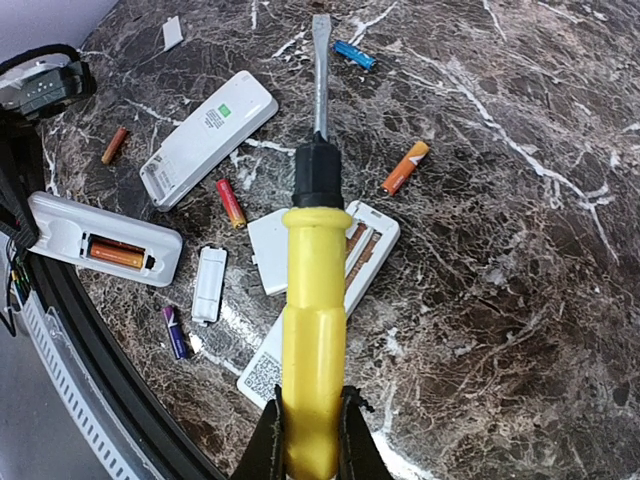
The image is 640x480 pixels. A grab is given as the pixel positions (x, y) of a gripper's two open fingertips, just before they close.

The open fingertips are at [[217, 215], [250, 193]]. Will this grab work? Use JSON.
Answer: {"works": true}

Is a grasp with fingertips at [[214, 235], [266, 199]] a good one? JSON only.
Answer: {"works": true}

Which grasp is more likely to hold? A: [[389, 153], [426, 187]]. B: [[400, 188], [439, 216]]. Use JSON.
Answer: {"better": "A", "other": "finger_hits_object"}

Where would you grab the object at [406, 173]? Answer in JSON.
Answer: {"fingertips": [[388, 157], [425, 184]]}

